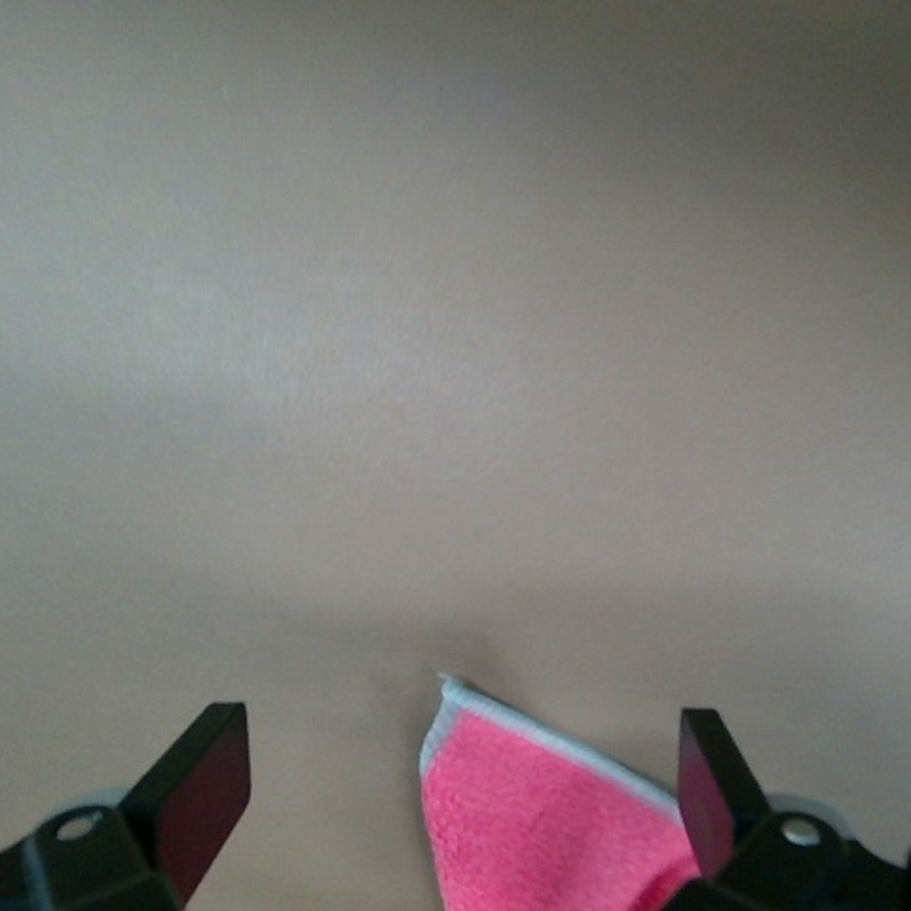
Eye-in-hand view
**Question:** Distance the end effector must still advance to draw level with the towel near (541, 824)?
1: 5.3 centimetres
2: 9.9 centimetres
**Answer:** 1

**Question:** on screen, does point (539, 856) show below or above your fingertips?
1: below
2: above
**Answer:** 1

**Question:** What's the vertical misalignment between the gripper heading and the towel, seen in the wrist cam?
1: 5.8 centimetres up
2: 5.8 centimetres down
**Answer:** 2

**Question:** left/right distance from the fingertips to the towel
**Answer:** 1.8 centimetres to the right

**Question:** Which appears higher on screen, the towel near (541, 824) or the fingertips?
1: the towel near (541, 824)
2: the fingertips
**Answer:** 2

